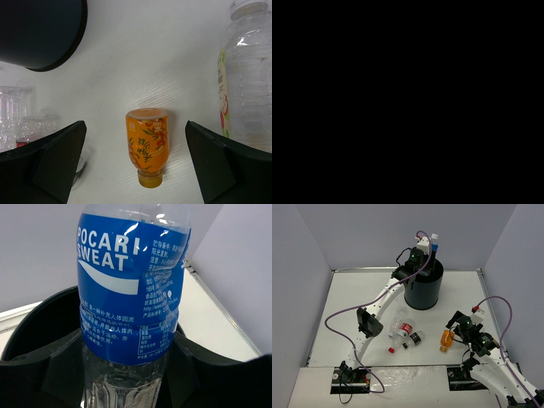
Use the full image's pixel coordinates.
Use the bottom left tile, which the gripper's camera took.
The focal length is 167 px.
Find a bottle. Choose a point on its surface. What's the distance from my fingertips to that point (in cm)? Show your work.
Where the fingertips would meet: pixel (127, 327), depth: about 14.9 cm
Bottle: pixel (127, 284), depth: about 7.5 cm
Forward = object depth - fingertip depth = 7.5 - 14.9 = -7.4 cm
Right of the fingertips: about 0.3 cm
Down from the fingertips: about -2.8 cm
Total distance = sqrt(forward^2 + right^2 + down^2) = sqrt((-7.4)^2 + 0.3^2 + (-2.8)^2) = 7.9 cm
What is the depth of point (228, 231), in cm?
51.7
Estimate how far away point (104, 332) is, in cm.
8.6
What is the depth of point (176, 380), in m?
0.102
